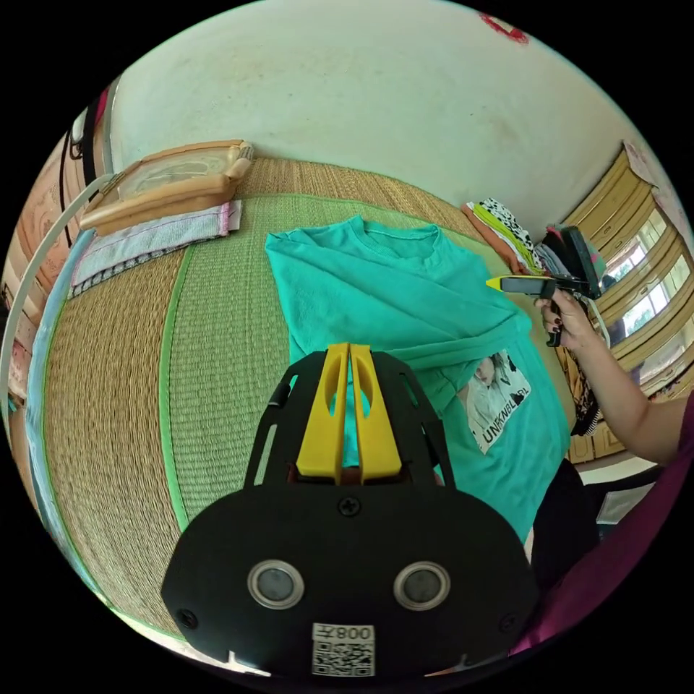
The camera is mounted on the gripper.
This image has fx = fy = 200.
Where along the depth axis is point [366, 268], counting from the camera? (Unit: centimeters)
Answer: 31.8 cm
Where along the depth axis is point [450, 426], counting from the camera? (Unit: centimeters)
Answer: 24.4 cm
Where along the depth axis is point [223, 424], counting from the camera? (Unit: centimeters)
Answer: 17.1 cm
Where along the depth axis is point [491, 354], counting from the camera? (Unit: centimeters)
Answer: 32.4 cm
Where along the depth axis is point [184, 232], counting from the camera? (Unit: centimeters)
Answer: 21.8 cm
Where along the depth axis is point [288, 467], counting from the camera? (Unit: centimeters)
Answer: 6.1 cm
